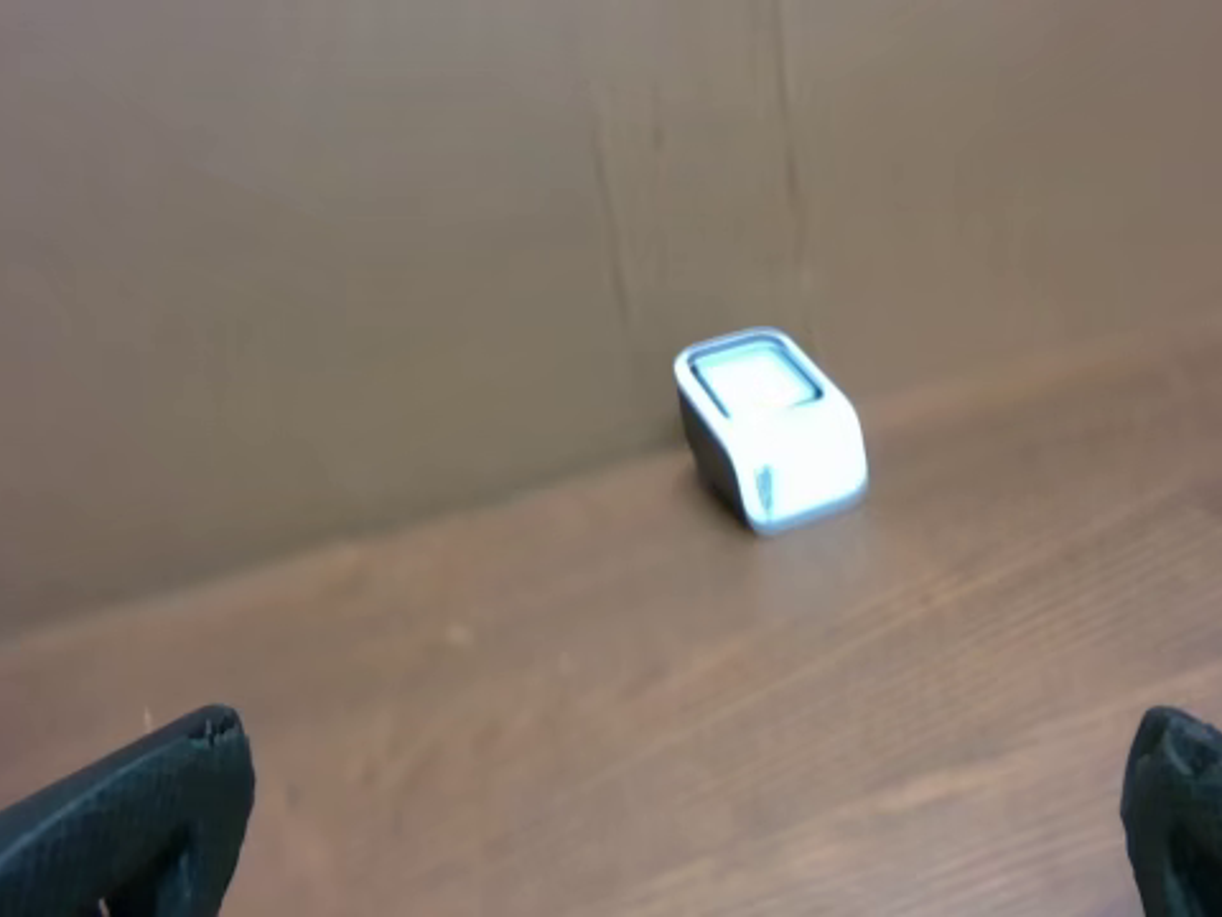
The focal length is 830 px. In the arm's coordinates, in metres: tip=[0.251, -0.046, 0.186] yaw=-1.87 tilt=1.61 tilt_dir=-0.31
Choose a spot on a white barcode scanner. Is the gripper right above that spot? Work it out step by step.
White barcode scanner: pixel (770, 421)
Where the gripper would land: below the picture
Offset right in the picture ~ 0.041 m
Offset up in the picture ~ 0.413 m
Picture right, in the arm's axes = (cos(yaw), sin(yaw)) = (cos(-1.87), sin(-1.87)) = (-0.295, -0.956)
Picture up, in the arm's axes = (-sin(yaw), cos(yaw)) = (0.956, -0.295)
Move = offset right * picture right + offset up * picture up = 0.041 * (-0.295, -0.956) + 0.413 * (0.956, -0.295) = (0.383, -0.161) m
Target = tip + move = (0.251, -0.046) + (0.383, -0.161) = (0.634, -0.207) m
Distance to move = sqrt(0.383**2 + (-0.161)**2) = 0.415 m
Lined up (within 0.02 m)? 0.415 >= 0.02, so no
